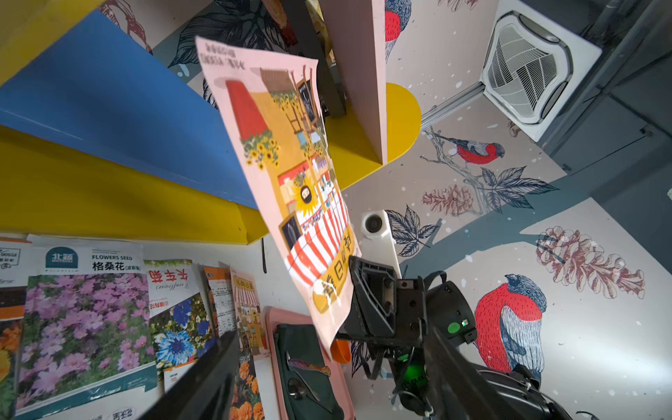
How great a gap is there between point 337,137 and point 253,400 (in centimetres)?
53.5

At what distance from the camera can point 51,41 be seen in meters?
0.12

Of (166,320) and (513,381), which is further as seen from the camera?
(513,381)

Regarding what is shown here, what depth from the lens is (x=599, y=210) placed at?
71.8cm

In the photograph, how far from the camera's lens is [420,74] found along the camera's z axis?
0.80 meters

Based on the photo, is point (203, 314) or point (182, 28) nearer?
point (203, 314)

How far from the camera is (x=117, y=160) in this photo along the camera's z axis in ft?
0.67

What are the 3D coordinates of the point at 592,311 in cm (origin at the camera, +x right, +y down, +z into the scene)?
(69.2, 25.5, 65.7)

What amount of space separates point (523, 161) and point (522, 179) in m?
0.07

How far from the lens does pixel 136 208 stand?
13.94 inches

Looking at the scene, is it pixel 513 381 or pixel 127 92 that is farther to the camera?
pixel 513 381

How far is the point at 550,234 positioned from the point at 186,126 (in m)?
0.97

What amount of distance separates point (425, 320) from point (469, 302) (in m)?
0.63

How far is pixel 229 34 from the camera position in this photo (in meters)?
0.51

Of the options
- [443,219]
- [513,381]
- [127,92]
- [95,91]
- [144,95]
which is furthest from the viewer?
[443,219]

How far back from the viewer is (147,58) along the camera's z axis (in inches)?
12.24

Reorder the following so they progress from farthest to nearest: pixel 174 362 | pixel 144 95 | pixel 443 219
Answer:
pixel 443 219 → pixel 174 362 → pixel 144 95

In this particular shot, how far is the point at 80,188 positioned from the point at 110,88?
149 millimetres

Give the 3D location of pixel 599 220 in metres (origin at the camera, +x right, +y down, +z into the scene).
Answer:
(0.773, 0.029, 0.710)

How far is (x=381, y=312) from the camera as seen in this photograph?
0.737 feet

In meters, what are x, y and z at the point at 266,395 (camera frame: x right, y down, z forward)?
(-0.130, 0.321, 0.442)

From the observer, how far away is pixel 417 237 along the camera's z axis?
2.805ft

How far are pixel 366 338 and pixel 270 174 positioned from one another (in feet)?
0.63
